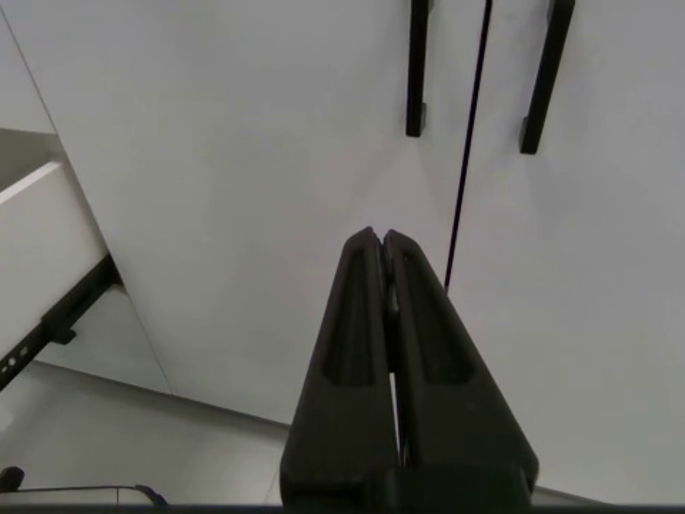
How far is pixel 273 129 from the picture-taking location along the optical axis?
0.40 meters

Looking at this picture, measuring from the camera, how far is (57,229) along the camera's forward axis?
0.51 m

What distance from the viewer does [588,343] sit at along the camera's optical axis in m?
0.45

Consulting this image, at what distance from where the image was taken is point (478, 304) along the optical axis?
0.46 metres

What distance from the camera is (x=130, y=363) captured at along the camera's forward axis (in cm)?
71.7

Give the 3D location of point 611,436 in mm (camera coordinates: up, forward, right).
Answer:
(-209, 525, 314)

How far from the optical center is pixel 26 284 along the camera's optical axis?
0.48m

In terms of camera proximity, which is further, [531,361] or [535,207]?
[531,361]

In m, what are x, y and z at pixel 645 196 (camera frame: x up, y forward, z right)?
(0.047, 0.349, 0.236)

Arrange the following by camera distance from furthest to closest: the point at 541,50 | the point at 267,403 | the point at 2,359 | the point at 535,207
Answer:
the point at 267,403, the point at 2,359, the point at 535,207, the point at 541,50

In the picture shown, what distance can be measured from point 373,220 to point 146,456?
1.888ft

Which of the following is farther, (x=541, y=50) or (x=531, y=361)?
(x=531, y=361)

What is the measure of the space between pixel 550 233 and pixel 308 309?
268 mm

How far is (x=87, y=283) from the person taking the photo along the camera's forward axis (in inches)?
21.74

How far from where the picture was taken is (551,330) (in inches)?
17.89

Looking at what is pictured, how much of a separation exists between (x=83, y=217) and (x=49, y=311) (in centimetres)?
11.3

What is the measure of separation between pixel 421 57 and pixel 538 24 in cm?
8.0
